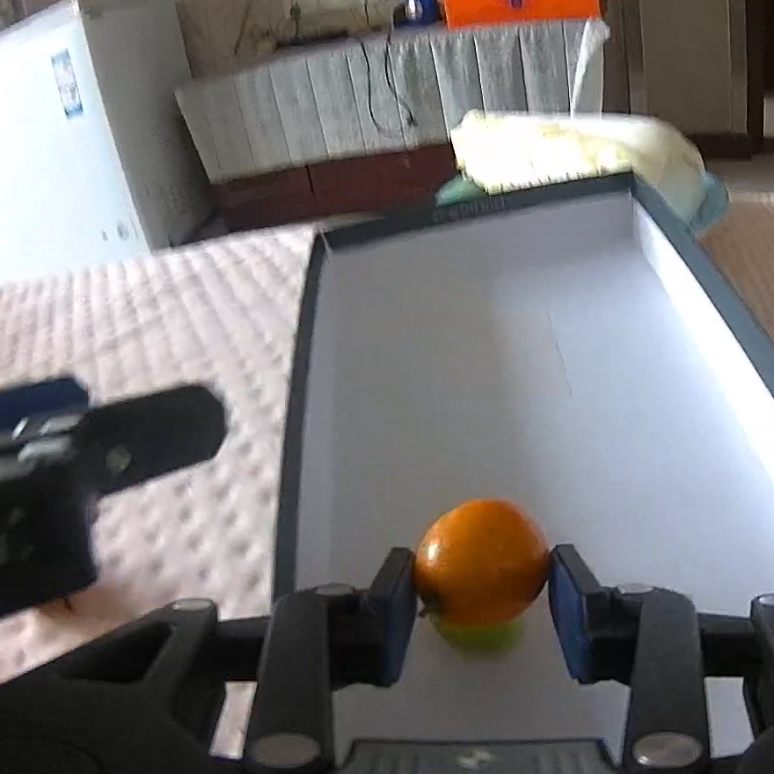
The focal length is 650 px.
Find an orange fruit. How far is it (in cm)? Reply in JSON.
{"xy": [485, 558], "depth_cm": 13.1}
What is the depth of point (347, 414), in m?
0.274
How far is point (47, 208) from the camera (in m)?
1.635
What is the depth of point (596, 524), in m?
0.224
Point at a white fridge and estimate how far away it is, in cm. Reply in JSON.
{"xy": [60, 157], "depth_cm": 153.9}
